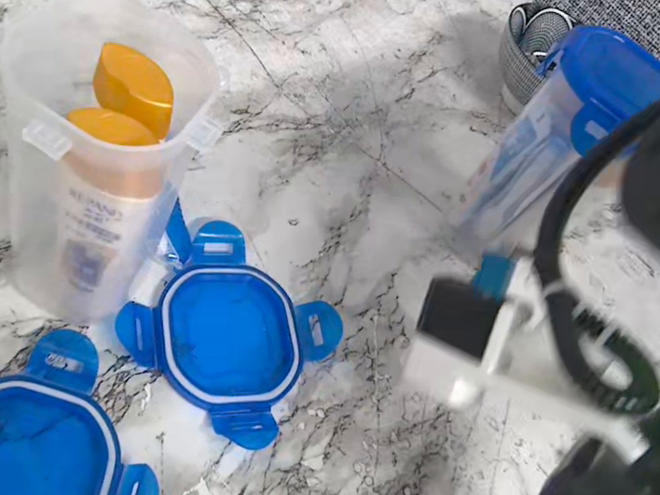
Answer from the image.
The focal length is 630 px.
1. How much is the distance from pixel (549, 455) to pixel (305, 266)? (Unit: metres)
Just about 0.178 metres.
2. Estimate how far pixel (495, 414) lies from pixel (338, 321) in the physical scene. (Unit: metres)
roughly 0.109 metres
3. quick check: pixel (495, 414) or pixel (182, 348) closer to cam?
Pixel (182, 348) is in front.
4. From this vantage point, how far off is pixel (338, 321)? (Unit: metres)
It's 0.370 metres away.
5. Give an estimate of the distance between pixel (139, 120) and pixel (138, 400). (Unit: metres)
Just about 0.136 metres.
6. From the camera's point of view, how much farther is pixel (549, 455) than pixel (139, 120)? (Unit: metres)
0.160 metres.
